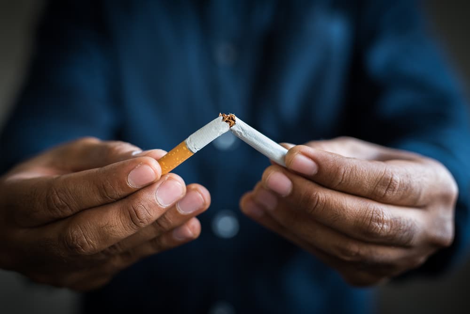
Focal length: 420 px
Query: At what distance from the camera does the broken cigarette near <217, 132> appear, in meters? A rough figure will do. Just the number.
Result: 0.21
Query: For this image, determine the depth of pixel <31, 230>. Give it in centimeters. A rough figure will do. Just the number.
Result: 23
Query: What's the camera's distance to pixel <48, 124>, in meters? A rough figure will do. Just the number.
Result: 0.32
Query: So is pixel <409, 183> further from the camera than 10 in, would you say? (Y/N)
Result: N
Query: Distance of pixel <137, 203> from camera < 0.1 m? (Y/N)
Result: N
